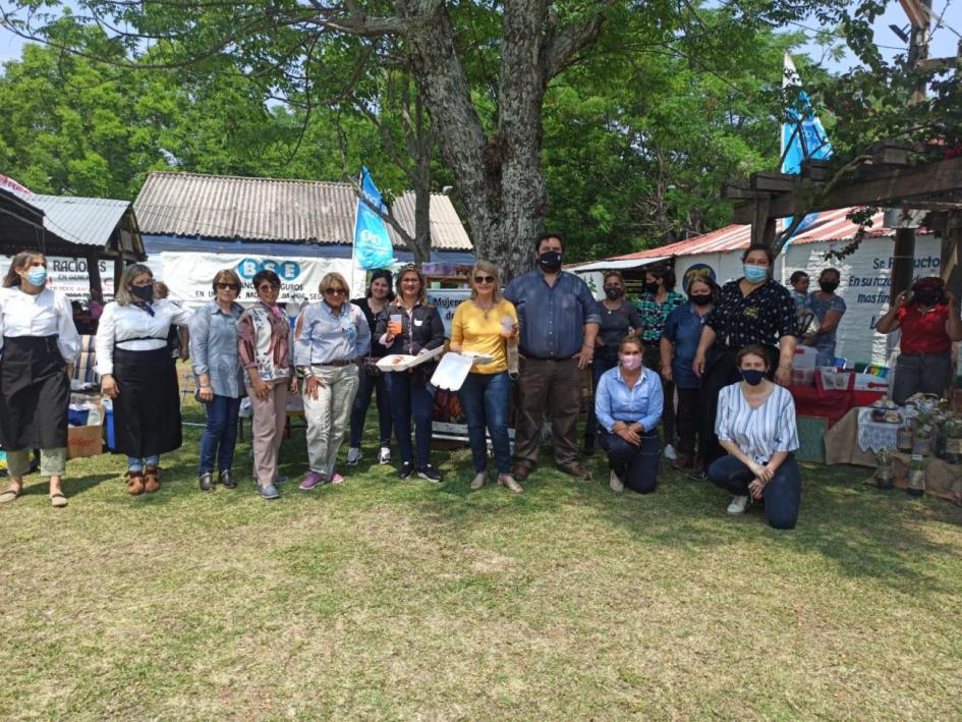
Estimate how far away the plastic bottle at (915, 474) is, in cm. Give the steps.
Edge pixels: (918, 454), (916, 494)
Actual size ≈ 32.4 cm
Apparent size = sqrt((918 - 916)^2 + (494 - 454)^2) = 40 px
Focal length ≈ 670 px
Depth = focal length * actual size / apparent size = 670 * 32.4 / 40 = 542.7 cm
